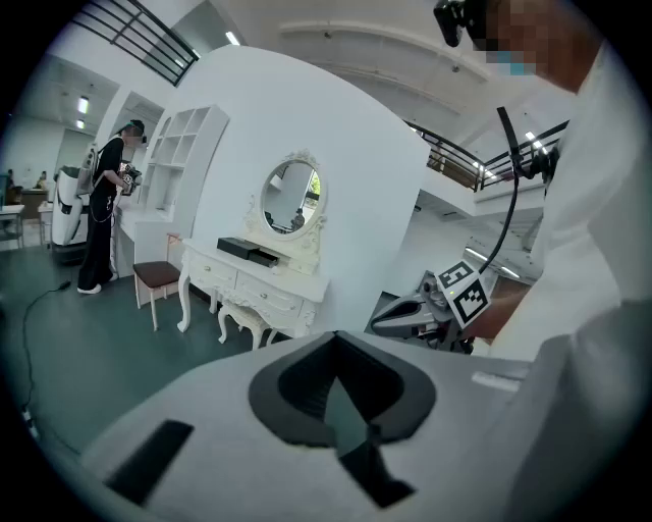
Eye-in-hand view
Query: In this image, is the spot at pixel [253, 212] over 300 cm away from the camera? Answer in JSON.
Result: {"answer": false}
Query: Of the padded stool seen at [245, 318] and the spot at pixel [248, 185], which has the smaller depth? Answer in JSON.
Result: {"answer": "padded stool seen at [245, 318]"}
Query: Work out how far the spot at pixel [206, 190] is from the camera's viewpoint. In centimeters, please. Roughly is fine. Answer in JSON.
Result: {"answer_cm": 129}
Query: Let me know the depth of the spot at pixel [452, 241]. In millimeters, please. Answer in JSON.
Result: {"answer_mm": 3141}
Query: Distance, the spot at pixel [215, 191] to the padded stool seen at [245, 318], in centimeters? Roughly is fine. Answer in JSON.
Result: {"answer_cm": 130}
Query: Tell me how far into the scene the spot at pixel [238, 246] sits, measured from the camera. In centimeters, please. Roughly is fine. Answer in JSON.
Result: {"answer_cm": 96}
